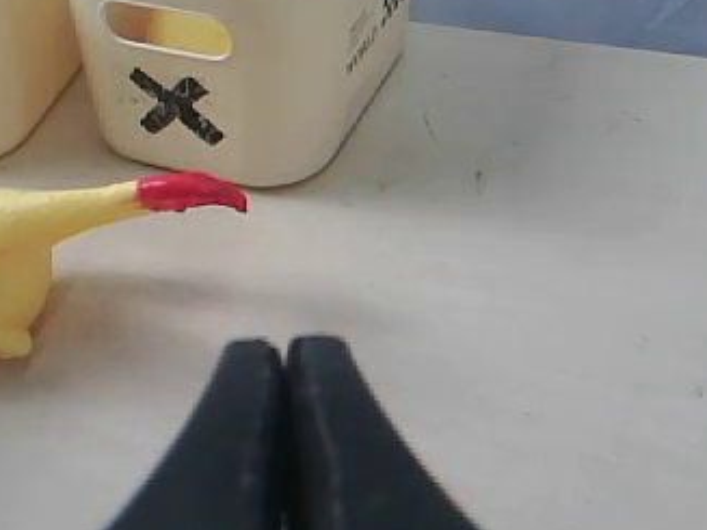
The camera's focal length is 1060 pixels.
Operator: Need to know if pixel (238, 472) is further from the camera than pixel (619, 68). Format: JSON
Robot: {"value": false}
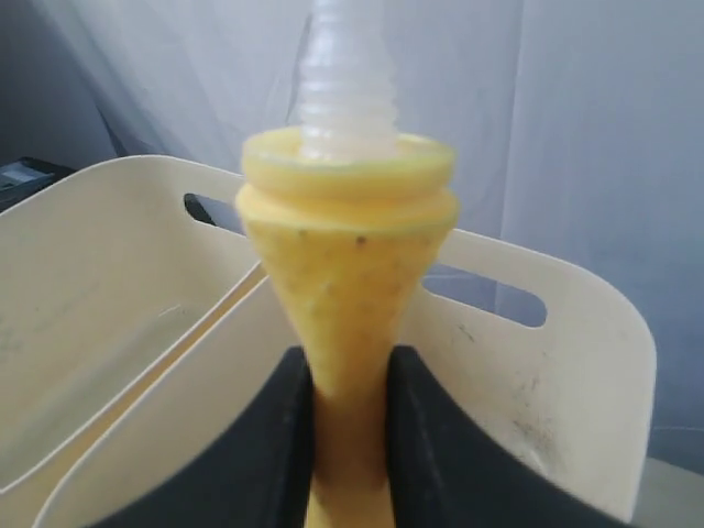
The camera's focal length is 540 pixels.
Operator: Need to know if pixel (503, 132) is further from the camera than pixel (250, 275). Format: JSON
Robot: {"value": true}
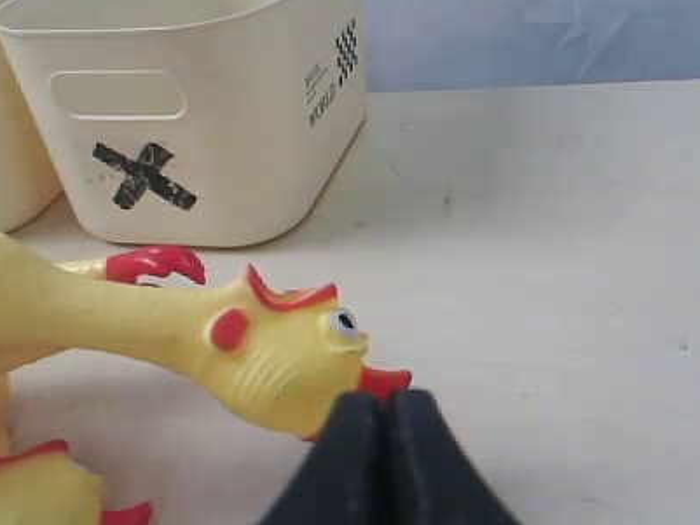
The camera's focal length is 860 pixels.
Operator: Need to know if pixel (568, 449) is further from the camera than pixel (421, 129). Format: JSON
Robot: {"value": false}
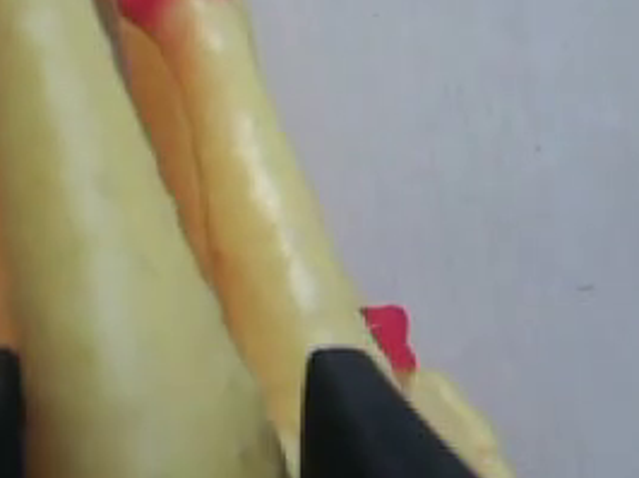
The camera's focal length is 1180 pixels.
Operator: Need to know if pixel (205, 467) is further from the camera than pixel (635, 421). Format: JSON
Robot: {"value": false}
